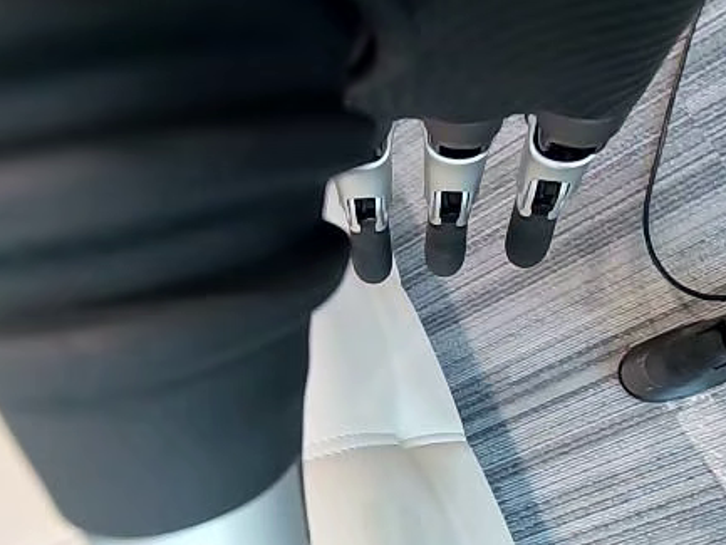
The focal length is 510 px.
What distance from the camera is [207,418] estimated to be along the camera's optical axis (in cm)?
5.6

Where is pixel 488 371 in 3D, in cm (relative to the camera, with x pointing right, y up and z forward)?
(15.3, -12.1, 60.0)

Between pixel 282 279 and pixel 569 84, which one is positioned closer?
pixel 282 279

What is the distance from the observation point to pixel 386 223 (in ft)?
0.54

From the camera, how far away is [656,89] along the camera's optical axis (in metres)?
0.57

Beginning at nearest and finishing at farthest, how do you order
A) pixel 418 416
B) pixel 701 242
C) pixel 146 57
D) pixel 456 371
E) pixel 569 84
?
pixel 146 57 < pixel 569 84 < pixel 418 416 < pixel 701 242 < pixel 456 371

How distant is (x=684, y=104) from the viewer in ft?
1.82

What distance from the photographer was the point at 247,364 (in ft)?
0.19

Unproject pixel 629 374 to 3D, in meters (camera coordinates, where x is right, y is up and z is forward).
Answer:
(0.283, -0.109, 0.514)

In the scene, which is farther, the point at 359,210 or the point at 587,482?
the point at 587,482

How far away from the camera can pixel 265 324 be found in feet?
0.19

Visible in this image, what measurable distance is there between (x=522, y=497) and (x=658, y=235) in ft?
1.09

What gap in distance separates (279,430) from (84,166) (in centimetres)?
3.6

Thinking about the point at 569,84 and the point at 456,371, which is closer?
the point at 569,84

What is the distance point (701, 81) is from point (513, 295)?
0.31 m

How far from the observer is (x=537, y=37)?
0.07 metres

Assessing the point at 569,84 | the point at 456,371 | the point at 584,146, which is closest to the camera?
the point at 569,84

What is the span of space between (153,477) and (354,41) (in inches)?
2.03

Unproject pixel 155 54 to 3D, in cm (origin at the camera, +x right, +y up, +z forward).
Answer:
(-1.6, 1.7, 4.4)

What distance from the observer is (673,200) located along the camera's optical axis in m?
0.54

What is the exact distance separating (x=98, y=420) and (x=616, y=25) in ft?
0.26

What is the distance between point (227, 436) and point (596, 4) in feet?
0.23

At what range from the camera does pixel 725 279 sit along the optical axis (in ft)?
1.65
